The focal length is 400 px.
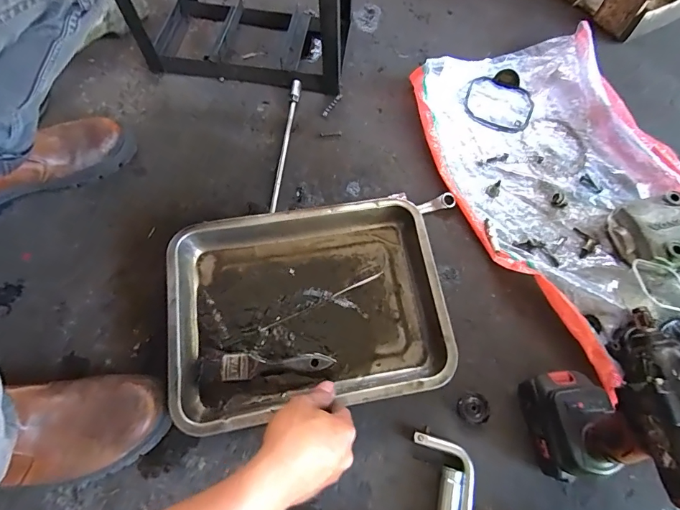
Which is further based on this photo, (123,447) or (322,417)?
(123,447)

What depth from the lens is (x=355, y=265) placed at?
596 millimetres

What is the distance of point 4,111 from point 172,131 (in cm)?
26.2

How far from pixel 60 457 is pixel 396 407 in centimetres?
38.1

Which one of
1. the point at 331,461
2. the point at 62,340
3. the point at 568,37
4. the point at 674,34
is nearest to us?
the point at 331,461

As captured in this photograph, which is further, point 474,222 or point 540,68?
point 540,68

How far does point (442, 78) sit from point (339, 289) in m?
0.449

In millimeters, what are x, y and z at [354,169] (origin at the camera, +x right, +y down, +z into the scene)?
(25, -146, 667)

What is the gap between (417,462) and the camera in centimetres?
50.5

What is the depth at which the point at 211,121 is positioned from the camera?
713 mm

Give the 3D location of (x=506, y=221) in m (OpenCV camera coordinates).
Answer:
(0.274, -0.056, 0.640)

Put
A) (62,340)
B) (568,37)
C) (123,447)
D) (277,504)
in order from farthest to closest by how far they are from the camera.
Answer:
(568,37)
(62,340)
(123,447)
(277,504)

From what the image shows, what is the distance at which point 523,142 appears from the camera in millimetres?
703

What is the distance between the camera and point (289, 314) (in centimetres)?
56.8

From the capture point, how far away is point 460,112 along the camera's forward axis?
722 millimetres

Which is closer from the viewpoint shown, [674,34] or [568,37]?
[568,37]

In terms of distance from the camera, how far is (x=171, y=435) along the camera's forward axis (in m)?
0.513

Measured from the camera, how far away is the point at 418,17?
83.0 cm

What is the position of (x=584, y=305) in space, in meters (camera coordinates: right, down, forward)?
(0.363, 0.074, 0.580)

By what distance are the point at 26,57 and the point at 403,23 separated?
70.4 cm

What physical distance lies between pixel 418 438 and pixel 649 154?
0.616m

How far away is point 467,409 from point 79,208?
657 mm

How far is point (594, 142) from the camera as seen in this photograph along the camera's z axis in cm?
69.7
